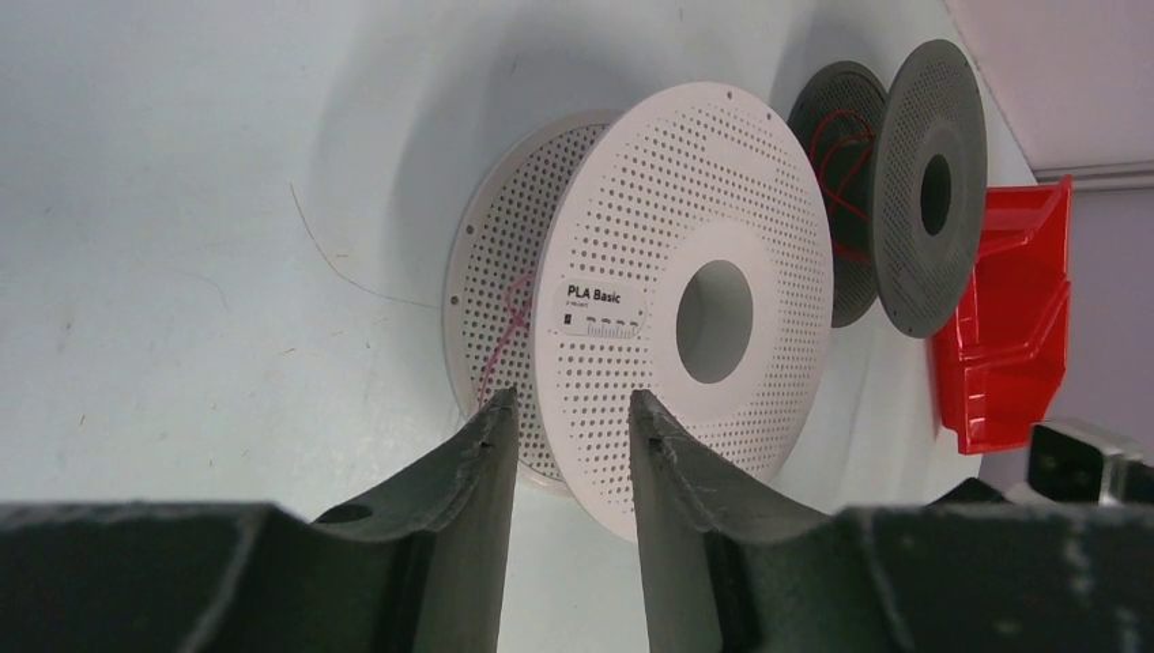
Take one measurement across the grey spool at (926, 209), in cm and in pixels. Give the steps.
Actual size: about 19.3 cm
Edge pixels: (920, 338), (936, 41)
Size in pixels = sqrt((936 - 920)^2 + (338 - 41)^2) = 297 px
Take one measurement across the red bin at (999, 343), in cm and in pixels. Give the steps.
Actual size: about 27.0 cm
Edge pixels: (994, 451), (1008, 187)
Size in pixels = sqrt((1008 - 994)^2 + (451 - 187)^2) = 264 px
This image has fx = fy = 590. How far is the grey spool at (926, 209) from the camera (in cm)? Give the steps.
Depth = focal length * actual size / size in pixels = 590 * 19.3 / 297 = 38.3 cm
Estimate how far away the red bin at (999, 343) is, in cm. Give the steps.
Depth = focal length * actual size / size in pixels = 590 * 27.0 / 264 = 60.3 cm
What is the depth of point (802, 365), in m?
0.302
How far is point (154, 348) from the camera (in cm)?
18.0
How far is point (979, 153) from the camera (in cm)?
44.0
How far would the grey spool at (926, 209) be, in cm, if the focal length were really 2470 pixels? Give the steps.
Depth = focal length * actual size / size in pixels = 2470 * 19.3 / 297 = 160.5 cm
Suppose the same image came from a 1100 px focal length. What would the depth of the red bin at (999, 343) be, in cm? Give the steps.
Depth = focal length * actual size / size in pixels = 1100 * 27.0 / 264 = 112.5 cm
